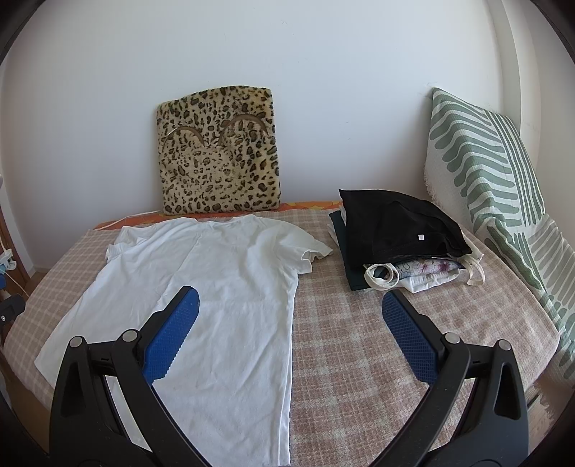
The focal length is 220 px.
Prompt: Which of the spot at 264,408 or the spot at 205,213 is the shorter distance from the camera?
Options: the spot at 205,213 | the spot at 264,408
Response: the spot at 264,408

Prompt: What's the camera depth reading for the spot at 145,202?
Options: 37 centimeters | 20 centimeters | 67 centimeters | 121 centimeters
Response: 67 centimeters

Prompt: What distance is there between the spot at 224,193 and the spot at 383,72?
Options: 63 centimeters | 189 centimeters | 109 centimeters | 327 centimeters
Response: 63 centimeters

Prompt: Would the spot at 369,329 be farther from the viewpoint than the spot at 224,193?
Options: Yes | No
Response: No

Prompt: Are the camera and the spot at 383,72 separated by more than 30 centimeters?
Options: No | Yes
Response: Yes

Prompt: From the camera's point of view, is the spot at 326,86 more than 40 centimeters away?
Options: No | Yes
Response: Yes

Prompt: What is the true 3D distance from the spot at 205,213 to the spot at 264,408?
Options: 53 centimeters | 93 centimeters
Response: 53 centimeters

